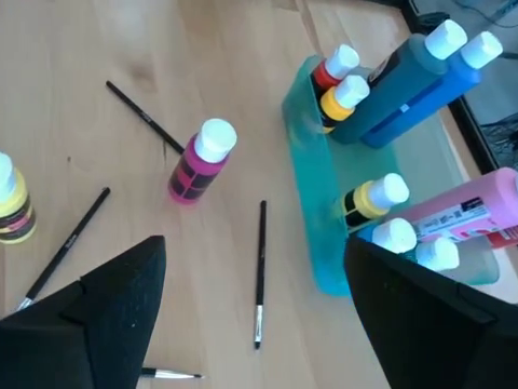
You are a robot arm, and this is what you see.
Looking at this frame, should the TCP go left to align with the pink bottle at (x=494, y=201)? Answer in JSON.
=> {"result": false}
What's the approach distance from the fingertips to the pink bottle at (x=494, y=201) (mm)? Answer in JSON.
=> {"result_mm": 176}
